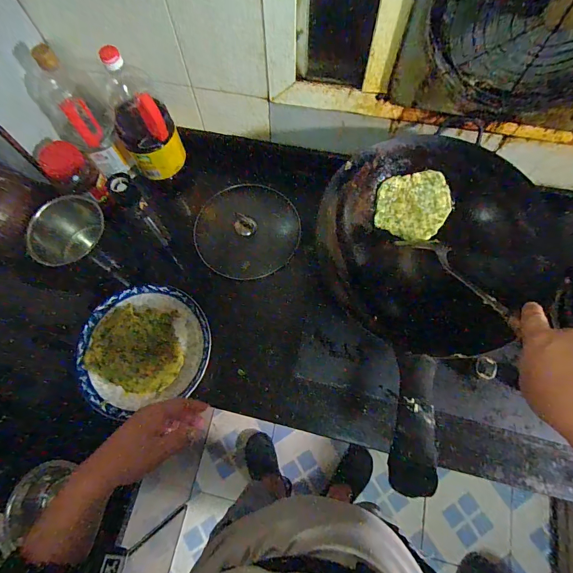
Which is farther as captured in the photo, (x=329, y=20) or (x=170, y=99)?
(x=170, y=99)

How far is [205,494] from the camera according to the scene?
127.2cm

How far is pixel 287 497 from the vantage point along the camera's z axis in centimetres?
128.5

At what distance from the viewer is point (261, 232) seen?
0.759m

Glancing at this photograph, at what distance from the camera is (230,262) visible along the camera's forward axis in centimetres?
73.0

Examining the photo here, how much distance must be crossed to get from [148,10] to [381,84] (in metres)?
0.409

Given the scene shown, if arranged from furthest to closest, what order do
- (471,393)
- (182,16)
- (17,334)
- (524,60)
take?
(17,334)
(471,393)
(182,16)
(524,60)

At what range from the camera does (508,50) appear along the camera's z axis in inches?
19.45

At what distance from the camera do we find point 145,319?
68.5 centimetres

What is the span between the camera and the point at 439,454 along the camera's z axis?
62.9 cm

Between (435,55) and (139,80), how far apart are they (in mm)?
533

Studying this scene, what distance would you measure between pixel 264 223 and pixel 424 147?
34.4 centimetres

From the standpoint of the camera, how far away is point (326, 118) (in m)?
0.703

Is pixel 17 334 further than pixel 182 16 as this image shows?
Yes

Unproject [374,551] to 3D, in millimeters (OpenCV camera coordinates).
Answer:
(89, 267, 349)

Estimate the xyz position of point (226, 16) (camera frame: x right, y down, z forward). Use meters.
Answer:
(-0.098, -0.434, 0.558)

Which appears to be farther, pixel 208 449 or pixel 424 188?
pixel 208 449

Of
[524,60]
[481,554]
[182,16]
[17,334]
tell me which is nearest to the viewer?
[524,60]

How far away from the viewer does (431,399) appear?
64.9 cm

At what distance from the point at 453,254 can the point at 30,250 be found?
0.839 meters

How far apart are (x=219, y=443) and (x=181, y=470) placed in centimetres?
20.4

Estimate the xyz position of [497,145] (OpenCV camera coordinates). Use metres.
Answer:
(0.390, -0.261, 0.661)

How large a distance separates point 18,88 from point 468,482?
1732mm
